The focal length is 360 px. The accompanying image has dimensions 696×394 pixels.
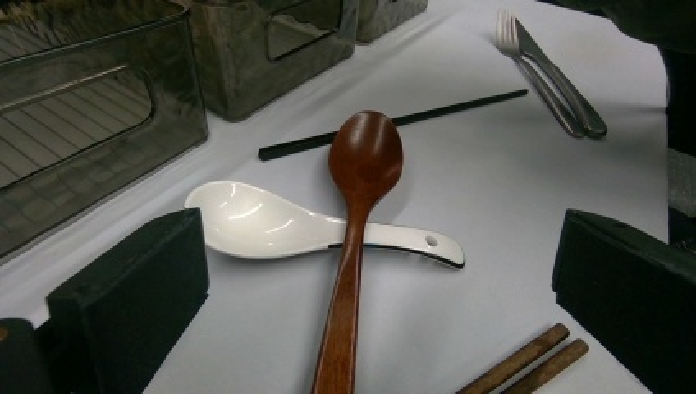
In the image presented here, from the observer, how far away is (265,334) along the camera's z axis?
0.480ft

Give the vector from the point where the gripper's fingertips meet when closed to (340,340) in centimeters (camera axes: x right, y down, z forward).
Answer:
(-1.3, 4.8, 2.1)

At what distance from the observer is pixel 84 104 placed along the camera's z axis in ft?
0.760

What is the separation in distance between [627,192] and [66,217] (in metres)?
0.327

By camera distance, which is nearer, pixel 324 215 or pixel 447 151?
pixel 324 215

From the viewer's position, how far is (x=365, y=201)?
0.581 feet

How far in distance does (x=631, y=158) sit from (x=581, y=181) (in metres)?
0.061

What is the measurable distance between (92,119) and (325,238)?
0.174m

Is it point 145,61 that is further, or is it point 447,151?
point 447,151

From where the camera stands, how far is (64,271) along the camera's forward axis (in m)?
0.156

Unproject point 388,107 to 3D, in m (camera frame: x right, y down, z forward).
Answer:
(0.032, -0.068, 0.273)

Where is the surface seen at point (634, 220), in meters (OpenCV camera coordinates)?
(0.176, 0.015, 0.215)

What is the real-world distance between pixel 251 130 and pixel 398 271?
0.444 feet

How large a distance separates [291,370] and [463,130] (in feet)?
0.663

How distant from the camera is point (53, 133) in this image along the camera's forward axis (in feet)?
0.690

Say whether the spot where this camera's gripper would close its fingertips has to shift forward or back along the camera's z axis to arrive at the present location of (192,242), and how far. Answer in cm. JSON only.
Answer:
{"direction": "back", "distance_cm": 3.2}

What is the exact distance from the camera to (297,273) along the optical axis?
6.58 inches

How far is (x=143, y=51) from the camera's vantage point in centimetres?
16.2

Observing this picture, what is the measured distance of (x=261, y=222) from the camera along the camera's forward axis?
0.562 ft

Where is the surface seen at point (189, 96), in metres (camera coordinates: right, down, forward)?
(-0.087, -0.055, 0.195)

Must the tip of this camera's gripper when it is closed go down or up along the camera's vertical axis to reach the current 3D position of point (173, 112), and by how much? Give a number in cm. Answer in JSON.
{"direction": "up", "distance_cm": 5.2}

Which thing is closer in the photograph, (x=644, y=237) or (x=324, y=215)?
(x=644, y=237)

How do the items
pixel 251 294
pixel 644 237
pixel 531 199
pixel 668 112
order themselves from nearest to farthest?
pixel 644 237, pixel 251 294, pixel 531 199, pixel 668 112

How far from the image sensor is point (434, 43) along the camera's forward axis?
36.6 cm

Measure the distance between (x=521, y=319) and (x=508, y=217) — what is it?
0.208ft

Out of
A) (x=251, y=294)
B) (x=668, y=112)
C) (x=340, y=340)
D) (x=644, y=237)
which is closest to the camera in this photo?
(x=644, y=237)

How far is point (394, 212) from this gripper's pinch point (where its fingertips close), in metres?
0.089
